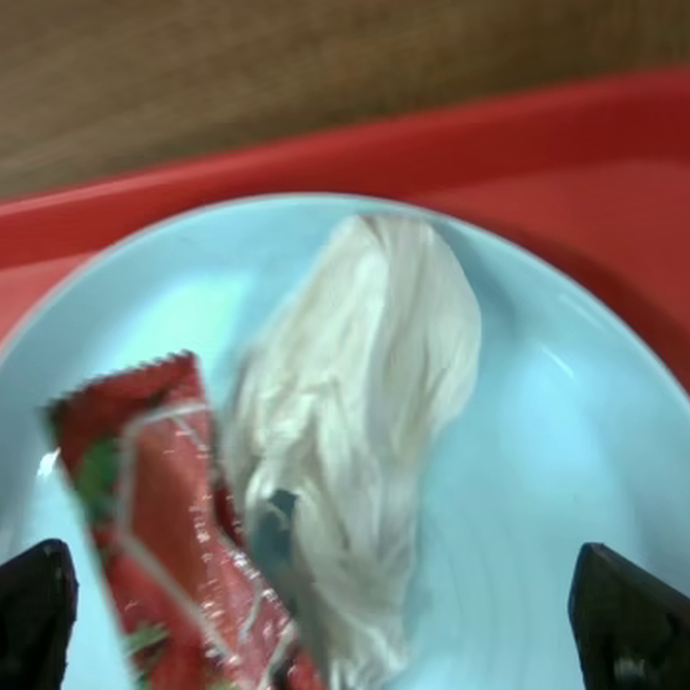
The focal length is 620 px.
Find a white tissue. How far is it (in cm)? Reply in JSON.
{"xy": [357, 414], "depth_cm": 12.3}
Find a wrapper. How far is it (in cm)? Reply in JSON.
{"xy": [165, 537], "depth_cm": 12.5}
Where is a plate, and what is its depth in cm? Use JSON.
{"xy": [616, 478], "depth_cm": 12.7}
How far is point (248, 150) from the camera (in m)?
0.149
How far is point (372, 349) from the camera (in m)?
0.121
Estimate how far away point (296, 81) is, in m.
0.164
